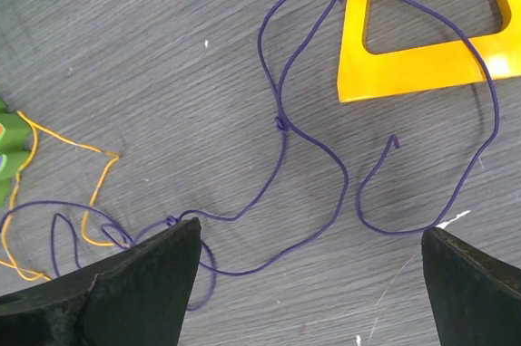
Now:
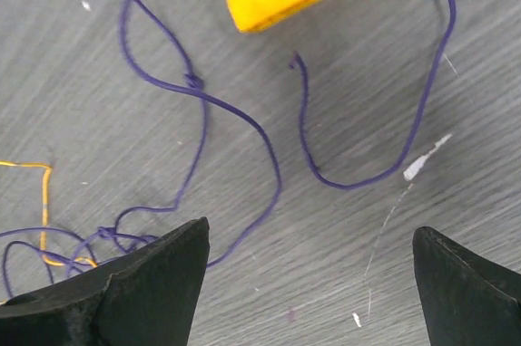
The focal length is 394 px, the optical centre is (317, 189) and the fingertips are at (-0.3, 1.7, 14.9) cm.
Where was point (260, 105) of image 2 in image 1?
[329, 156]
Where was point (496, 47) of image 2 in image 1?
[514, 159]
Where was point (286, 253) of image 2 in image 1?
[314, 275]
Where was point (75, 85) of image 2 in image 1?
[171, 99]
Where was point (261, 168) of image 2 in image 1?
[315, 204]
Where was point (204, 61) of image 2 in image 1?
[295, 111]
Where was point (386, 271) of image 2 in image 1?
[394, 304]
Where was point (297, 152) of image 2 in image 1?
[349, 197]
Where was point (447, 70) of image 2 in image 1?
[477, 166]
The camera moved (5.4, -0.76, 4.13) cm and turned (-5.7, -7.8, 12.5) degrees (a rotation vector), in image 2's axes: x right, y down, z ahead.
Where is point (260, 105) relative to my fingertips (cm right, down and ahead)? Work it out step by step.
In image 1: (329, 156)
Lens distortion: small
Without the rotation = (329, 156) rotated by (5.7, 7.8, -12.5) degrees = (371, 108)
Disparity in x = 371 - 260 = 111 px
Pixels from centre = 371 - 317 = 54 px
Depth = (focal length * move right - pixels from centre * move ahead) / disparity = (394 * 5.4 - 54 * 4.13) / 111 = (2127.6 - 223.02) / 111 = 1904.58 / 111 = 17.2 cm
Right of the camera = (x - centre x) * depth / focal length = (260 - 317) * 17.2 / 394 = -2.5 cm
Down from the camera = (y - centre y) * depth / focal length = (105 - 189) * 17.2 / 394 = -3.7 cm
Offset = (right, down, depth) - fingertips = (-2.5, -3.7, 17.2) - (-0.3, 1.7, 14.9) = (-2.2, -5.4, 2.3) cm
If I closed now, would that point be between the fingertips? no
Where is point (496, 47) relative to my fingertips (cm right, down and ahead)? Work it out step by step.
In image 1: (514, 159)
Lens distortion: small
Without the rotation = (514, 159) rotated by (5.7, 7.8, -12.5) degrees = (573, 62)
Disparity in x = 573 - 496 = 77 px
Pixels from centre = 573 - 317 = 256 px
Depth = (focal length * move right - pixels from centre * move ahead) / disparity = (394 * 5.4 - 256 * 4.13) / 77 = (2127.6 - 1057.28) / 77 = 1070.32 / 77 = 13.9 cm
Right of the camera = (x - centre x) * depth / focal length = (496 - 317) * 13.9 / 394 = 6.3 cm
Down from the camera = (y - centre y) * depth / focal length = (47 - 189) * 13.9 / 394 = -5.0 cm
Offset = (right, down, depth) - fingertips = (6.3, -5.0, 13.9) - (-0.3, 1.7, 14.9) = (6.6, -6.7, -1.0) cm
If I closed now, would that point be between the fingertips? no
